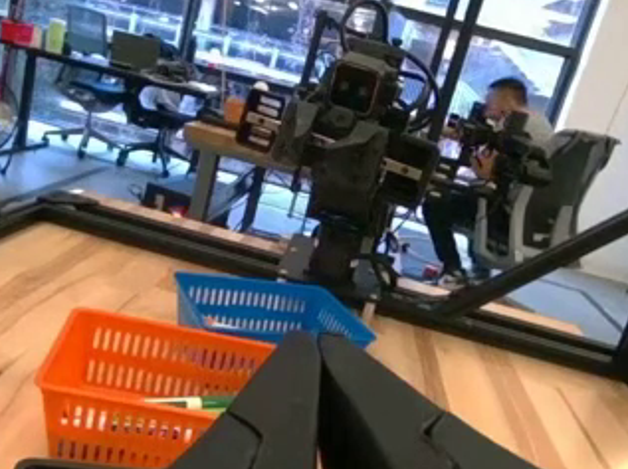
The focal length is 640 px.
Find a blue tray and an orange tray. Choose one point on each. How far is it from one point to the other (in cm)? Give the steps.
Blue tray: pixel (248, 307), depth ≈ 60.0 cm
Orange tray: pixel (121, 361), depth ≈ 45.9 cm
Difference across the image ≈ 9.2 cm
Depth difference = 60.0 − 45.9 = 14.1 cm
Total distance = √(difference across the image² + depth difference²) = √(9.2² + 14.1²) = 16.8 cm
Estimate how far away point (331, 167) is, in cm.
55.9
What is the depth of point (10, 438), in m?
0.39
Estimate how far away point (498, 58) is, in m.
3.79
